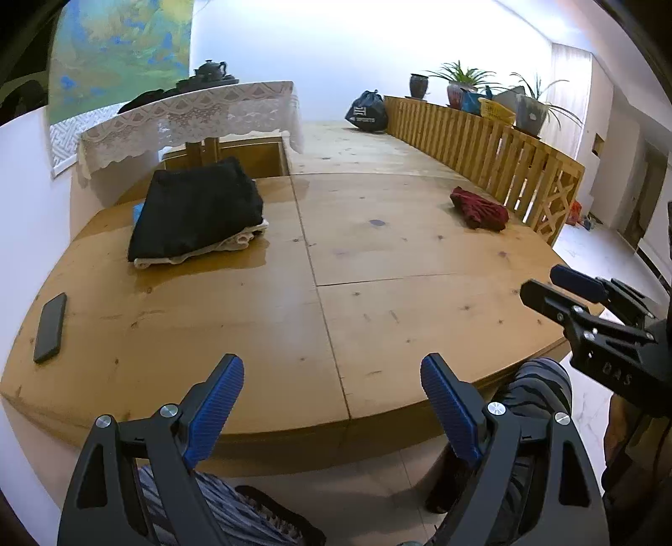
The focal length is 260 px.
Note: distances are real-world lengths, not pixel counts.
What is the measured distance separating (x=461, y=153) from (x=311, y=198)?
72.9 cm

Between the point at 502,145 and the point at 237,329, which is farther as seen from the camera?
the point at 502,145

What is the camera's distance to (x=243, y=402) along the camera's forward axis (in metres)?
0.238

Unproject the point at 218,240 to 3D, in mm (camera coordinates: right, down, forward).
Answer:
(-189, -72, 400)

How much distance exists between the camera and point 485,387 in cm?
28.3

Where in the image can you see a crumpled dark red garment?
(479,209)

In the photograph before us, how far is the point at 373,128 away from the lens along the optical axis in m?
1.410

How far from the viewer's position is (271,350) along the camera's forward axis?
291 mm

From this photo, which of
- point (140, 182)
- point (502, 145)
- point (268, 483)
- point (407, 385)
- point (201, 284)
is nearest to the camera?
point (407, 385)

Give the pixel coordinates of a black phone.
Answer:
[51, 328]

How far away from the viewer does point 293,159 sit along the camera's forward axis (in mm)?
849

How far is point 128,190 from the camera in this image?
74.7 centimetres

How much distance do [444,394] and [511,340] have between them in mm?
323

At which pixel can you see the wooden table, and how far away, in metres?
(378,303), 0.357 metres

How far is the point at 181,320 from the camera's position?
1.017 ft

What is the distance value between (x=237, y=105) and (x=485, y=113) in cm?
89.9

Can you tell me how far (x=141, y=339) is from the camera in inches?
10.89

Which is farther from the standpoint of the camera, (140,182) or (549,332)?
(140,182)

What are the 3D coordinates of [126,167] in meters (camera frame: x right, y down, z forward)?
(-0.818, -0.459, 0.710)

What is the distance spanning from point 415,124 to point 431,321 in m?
1.263
